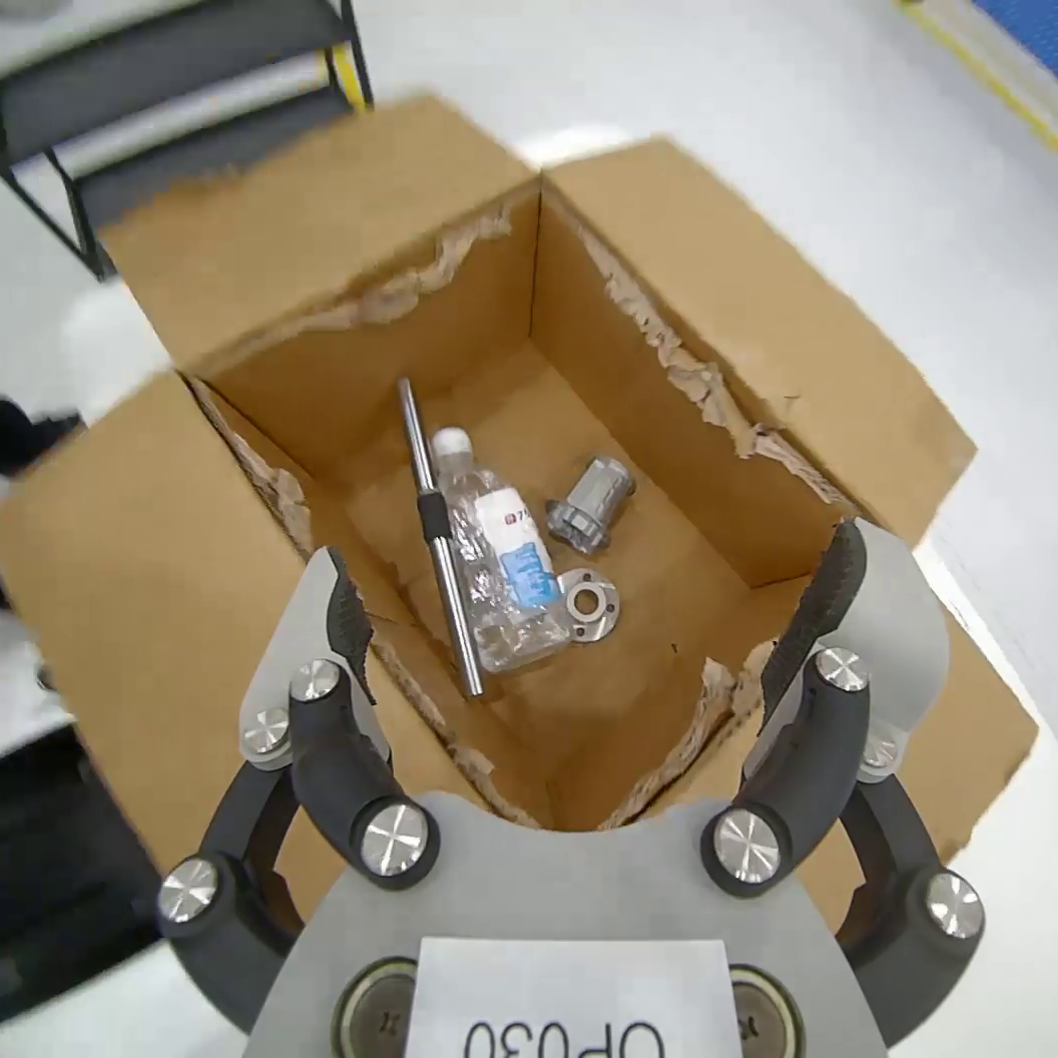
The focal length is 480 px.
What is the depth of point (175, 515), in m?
0.22
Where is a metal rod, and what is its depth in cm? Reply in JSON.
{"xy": [420, 453], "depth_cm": 33.2}
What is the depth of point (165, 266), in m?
0.25
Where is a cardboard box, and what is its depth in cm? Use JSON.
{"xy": [615, 303], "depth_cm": 29.4}
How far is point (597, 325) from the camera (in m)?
0.32
